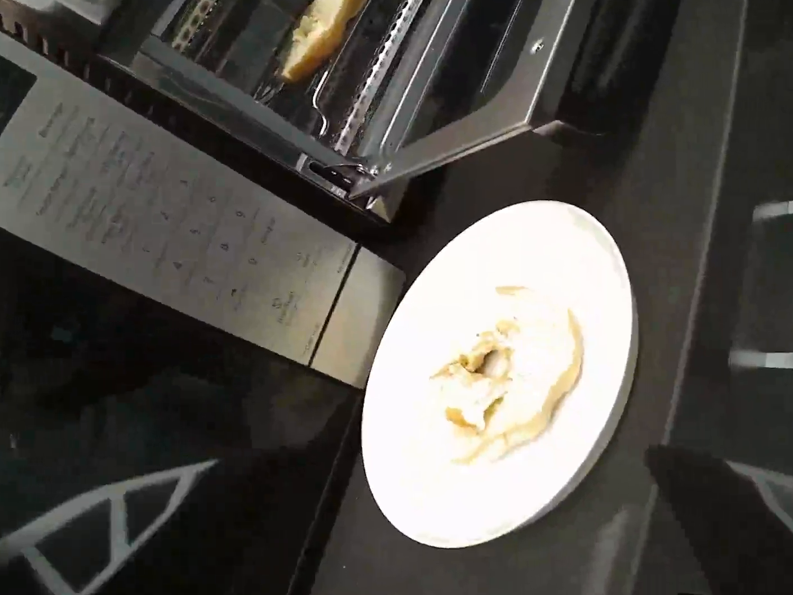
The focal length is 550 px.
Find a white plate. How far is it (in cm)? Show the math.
Location: (545, 245)
Opposite edges: (422, 542), (581, 210)
Apparent size = √((581 - 422)² + (542 - 210)²) = 368 px
True size ≈ 17.7 cm
Depth = focal length · true size / apparent size = 550 · 17.7 / 368 = 26.5 cm
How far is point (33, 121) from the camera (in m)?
0.233
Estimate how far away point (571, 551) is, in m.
0.215
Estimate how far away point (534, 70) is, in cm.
24.1
